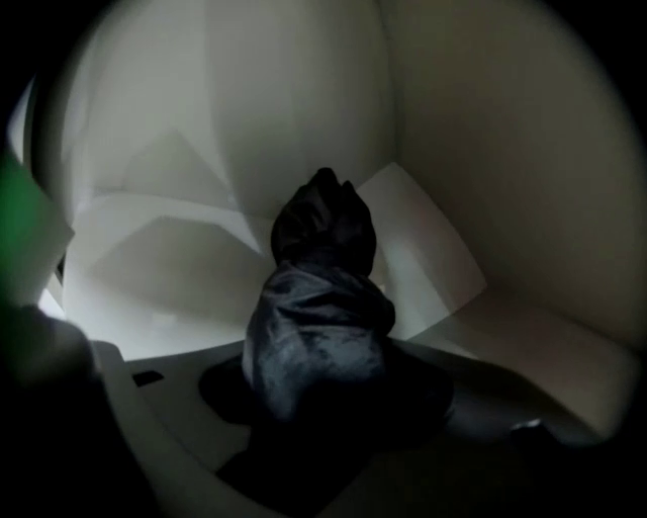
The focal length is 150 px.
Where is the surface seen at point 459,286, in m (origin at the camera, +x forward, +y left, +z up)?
(0.214, -0.236, -0.049)

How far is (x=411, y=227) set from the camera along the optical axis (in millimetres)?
234

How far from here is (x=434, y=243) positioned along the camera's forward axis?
0.732 ft

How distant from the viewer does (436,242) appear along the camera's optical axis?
0.727 ft

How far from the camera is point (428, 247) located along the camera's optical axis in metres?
0.228

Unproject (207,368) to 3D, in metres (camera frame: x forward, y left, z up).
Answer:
(0.061, 0.065, -0.061)

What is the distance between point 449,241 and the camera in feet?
0.695

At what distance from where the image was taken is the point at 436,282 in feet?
0.758

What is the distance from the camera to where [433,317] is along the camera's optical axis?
0.239 m

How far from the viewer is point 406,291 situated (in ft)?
0.833

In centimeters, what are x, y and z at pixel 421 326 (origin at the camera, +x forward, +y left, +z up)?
(25.0, -18.3, -12.9)

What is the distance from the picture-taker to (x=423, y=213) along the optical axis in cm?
22.3
